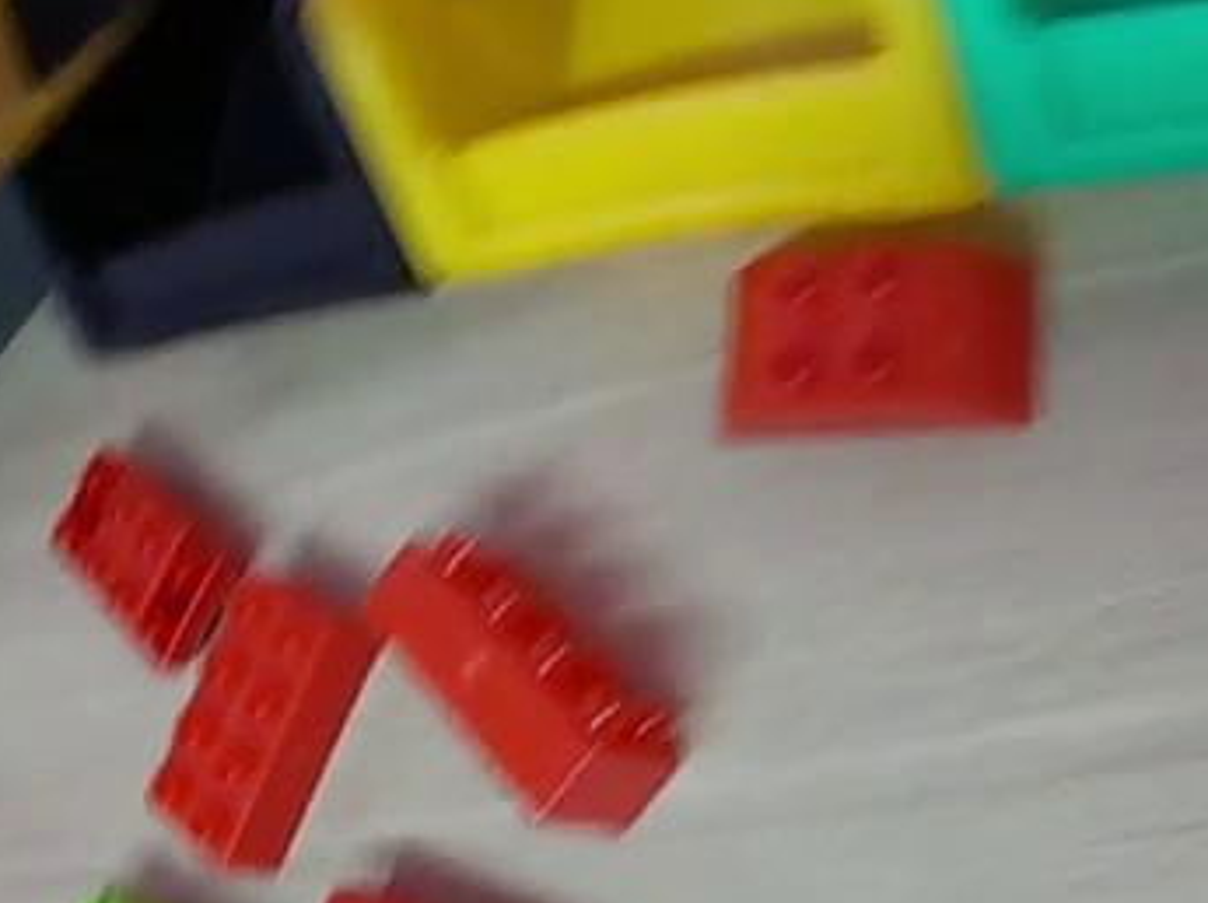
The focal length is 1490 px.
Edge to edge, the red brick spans 0.04 metres.
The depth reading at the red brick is 0.26 metres.
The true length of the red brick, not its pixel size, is 0.06 metres.
